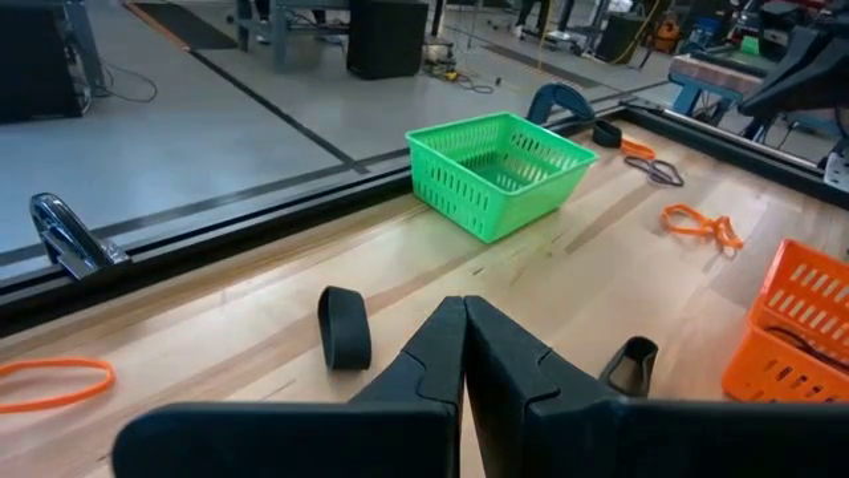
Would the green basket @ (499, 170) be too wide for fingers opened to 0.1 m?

yes

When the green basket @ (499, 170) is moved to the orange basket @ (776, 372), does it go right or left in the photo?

right

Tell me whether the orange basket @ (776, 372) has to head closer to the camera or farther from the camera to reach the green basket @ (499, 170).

farther

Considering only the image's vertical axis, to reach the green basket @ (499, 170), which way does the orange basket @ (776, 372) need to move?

up

